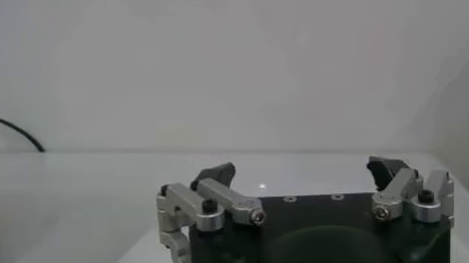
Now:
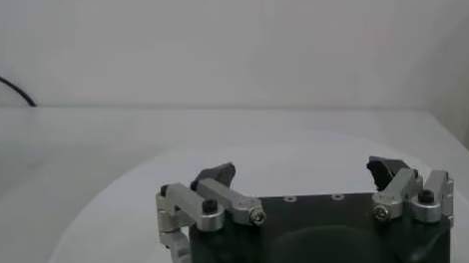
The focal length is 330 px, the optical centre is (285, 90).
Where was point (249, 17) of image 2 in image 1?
[258, 65]
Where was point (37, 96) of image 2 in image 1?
[47, 141]
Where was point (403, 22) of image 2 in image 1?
[406, 69]
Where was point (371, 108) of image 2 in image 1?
[377, 151]
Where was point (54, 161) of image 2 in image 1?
[67, 215]
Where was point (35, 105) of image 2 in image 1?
[44, 150]
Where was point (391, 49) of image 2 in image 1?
[395, 95]
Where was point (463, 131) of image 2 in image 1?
[468, 174]
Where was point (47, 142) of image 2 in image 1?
[59, 193]
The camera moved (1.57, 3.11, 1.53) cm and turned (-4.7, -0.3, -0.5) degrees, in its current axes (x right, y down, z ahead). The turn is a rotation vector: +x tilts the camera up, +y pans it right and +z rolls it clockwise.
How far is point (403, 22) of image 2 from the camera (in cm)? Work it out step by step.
Match in image 1: (406, 69)
Lens distortion: small
Without the rotation = (406, 69) rotated by (4.7, 0.3, 0.5) degrees = (409, 43)
Shift in y = 43 - 22 = 21 px
Pixels from centre = 43 - 90 = -47 px
Depth = (focal length * move down - pixels from centre * move ahead) / shift = (330 * 3.11 - (-47) * 1.53) / 21 = (1026.3 - (-71.91)) / 21 = 1098.21 / 21 = 52.3 cm
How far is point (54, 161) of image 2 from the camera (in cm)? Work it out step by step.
Match in image 1: (67, 215)
Lens distortion: small
Without the rotation = (67, 215) rotated by (4.7, 0.3, 0.5) degrees = (74, 183)
Shift in y = 183 - 161 = 22 px
Pixels from centre = 183 - 90 = 93 px
Depth = (focal length * move down - pixels from centre * move ahead) / shift = (330 * 3.11 - 93 * 1.53) / 22 = (1026.3 - 142.29) / 22 = 884.01 / 22 = 40.2 cm
